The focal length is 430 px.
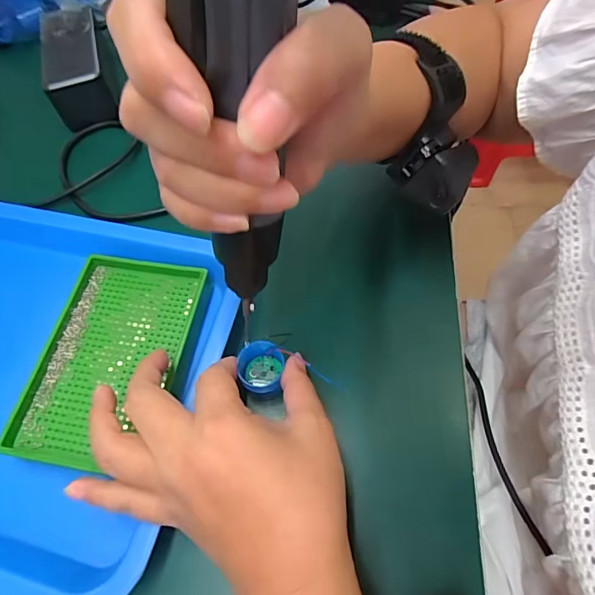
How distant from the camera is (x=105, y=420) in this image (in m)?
0.220

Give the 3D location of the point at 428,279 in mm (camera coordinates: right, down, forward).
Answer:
(97, -14, 323)

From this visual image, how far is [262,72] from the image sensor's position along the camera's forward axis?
125 mm

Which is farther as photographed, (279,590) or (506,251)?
(506,251)

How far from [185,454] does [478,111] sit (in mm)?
289

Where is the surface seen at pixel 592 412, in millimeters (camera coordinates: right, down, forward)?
(138, 53, 209)

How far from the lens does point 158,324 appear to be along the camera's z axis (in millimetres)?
293

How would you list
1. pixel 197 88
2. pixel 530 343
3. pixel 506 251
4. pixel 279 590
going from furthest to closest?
pixel 506 251, pixel 530 343, pixel 279 590, pixel 197 88

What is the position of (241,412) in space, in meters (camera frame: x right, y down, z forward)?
(-0.026, 0.053, 0.206)

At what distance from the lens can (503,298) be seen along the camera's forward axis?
0.356 meters

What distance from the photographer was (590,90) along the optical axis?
22.6 cm

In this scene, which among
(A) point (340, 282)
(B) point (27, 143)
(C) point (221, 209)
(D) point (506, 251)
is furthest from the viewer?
(D) point (506, 251)

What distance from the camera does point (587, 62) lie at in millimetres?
220

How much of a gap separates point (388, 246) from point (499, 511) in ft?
0.738

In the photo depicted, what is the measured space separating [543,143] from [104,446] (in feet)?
0.993

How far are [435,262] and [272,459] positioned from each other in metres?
0.196

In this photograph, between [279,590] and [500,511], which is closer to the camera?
[279,590]

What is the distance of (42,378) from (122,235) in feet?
0.363

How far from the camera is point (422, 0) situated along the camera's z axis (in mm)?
472

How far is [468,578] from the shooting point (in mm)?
238

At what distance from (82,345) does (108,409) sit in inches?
3.14

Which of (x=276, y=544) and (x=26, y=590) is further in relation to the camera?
(x=26, y=590)

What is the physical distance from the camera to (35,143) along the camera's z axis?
19.43 inches
